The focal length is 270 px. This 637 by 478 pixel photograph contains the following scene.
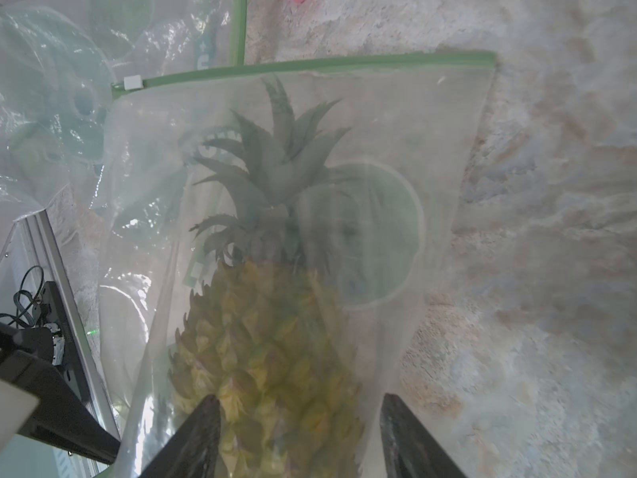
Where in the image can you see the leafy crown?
(276,165)

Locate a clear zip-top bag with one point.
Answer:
(458, 124)

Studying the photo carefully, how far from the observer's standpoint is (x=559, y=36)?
0.557ft

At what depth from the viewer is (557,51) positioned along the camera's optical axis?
169 millimetres

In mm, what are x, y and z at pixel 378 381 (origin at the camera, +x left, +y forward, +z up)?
(-40, 181, -91)

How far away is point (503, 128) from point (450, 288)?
9.6 cm

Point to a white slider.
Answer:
(132, 82)

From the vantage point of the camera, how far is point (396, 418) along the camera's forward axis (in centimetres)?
7.9

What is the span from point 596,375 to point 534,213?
8.1 centimetres

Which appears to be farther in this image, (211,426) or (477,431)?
(477,431)

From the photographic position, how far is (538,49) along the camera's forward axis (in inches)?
6.80

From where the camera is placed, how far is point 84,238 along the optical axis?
38.1cm

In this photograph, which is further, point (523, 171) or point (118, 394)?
point (118, 394)

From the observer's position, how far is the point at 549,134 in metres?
0.165

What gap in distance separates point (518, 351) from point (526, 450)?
0.158 feet

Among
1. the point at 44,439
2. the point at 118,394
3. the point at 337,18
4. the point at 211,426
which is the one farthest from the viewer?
the point at 118,394

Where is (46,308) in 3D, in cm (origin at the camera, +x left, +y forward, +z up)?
(42.3, 38.0, -10.0)

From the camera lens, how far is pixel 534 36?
0.175 m

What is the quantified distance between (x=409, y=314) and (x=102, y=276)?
39.3 cm

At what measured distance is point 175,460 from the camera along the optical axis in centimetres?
6.0
